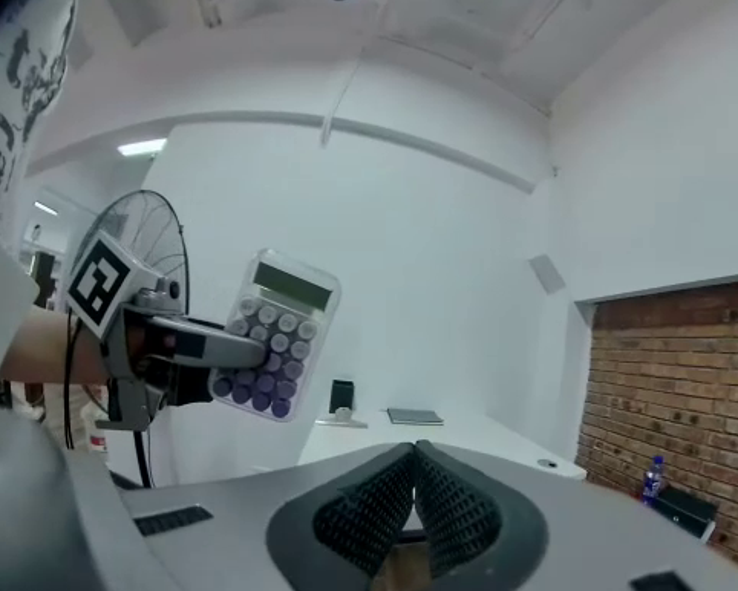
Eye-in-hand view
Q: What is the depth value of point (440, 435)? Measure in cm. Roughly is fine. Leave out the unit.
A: 75
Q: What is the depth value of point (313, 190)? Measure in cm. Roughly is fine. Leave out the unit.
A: 112
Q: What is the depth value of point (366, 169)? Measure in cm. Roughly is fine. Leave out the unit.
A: 116
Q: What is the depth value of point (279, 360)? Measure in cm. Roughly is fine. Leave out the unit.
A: 21
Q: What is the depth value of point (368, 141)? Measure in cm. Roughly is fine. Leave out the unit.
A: 119
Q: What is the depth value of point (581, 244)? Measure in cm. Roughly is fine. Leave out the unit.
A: 99
